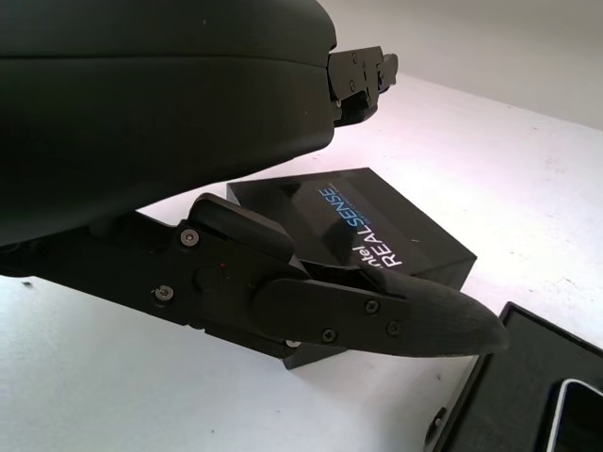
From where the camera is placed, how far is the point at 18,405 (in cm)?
13.0

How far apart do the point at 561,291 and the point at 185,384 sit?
0.212 metres

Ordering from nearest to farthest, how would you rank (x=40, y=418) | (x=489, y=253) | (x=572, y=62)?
(x=40, y=418) → (x=489, y=253) → (x=572, y=62)

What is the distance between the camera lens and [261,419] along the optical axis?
0.136 meters

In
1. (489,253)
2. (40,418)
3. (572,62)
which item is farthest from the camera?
(572,62)

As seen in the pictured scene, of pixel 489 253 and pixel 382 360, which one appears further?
pixel 489 253

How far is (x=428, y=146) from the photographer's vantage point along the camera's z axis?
34.8 cm

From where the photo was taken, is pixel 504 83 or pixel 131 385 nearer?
pixel 131 385

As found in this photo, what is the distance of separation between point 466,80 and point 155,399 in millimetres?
505

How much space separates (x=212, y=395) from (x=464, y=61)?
1.607ft

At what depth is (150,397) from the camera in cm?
13.8

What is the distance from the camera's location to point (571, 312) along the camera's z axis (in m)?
0.203

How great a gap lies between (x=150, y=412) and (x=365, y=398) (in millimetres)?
82

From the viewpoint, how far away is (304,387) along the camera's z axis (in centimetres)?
14.8

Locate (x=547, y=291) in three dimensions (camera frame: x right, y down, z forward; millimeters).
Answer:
(144, 40, 213)

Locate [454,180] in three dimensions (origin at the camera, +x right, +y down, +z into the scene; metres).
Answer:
(0.126, -0.035, 0.302)

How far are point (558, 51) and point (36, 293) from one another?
0.519 metres

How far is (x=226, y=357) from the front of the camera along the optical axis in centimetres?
15.4

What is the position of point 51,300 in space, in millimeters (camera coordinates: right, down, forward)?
(-112, 35, 164)

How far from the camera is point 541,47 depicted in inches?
16.22

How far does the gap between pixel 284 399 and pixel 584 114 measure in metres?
0.490

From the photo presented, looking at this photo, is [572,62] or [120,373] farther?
[572,62]

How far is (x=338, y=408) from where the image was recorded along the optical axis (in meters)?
0.142
